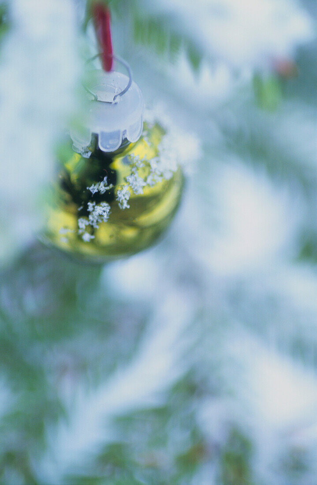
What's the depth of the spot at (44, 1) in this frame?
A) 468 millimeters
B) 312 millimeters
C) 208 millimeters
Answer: C
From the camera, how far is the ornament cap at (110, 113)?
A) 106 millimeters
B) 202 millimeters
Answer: B
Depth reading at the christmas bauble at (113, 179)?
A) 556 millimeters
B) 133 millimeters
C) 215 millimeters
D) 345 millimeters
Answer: C
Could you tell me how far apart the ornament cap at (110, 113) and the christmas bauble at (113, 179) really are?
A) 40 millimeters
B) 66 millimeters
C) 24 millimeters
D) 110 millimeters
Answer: C
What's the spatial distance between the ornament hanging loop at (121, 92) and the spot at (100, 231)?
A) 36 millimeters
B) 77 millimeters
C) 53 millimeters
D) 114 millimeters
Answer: C
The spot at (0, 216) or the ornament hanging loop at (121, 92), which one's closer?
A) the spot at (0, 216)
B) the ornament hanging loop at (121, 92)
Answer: B
